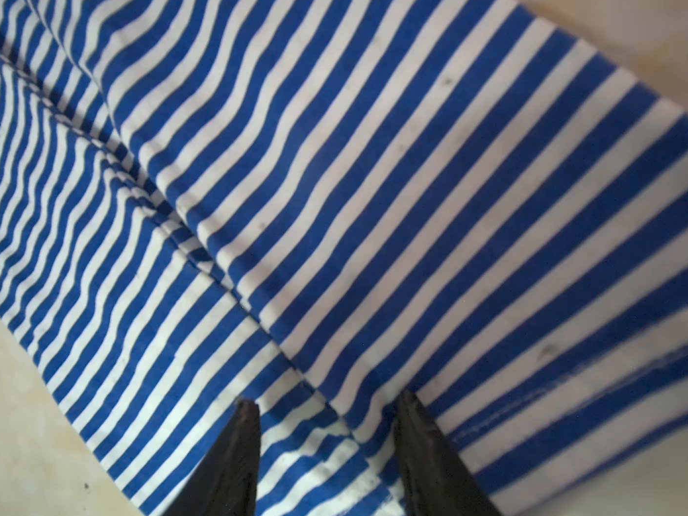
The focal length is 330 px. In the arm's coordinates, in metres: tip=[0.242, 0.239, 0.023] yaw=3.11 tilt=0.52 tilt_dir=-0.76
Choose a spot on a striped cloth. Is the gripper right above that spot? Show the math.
Striped cloth: at (279, 176)
Where the gripper would land: (335, 394)
Offset right in the image ≈ -0.019 m
Offset up in the image ≈ 0.063 m
Image right, in the arm's axes = (cos(yaw), sin(yaw)) = (cos(3.11), sin(3.11)) = (-1.000, 0.032)
Image up, in the arm's axes = (-sin(yaw), cos(yaw)) = (-0.032, -1.000)
Move = offset right * image right + offset up * image up = -0.019 * (-1.000, 0.032) + 0.063 * (-0.032, -1.000) = (0.017, -0.064) m
Goal = tip + move = (0.242, 0.239) + (0.017, -0.064) = (0.259, 0.175) m
Length of the move = sqrt(0.017^2 + (-0.064)^2) = 0.066 m
Lined up (within 0.02 m)? 0.066 >= 0.02, so no
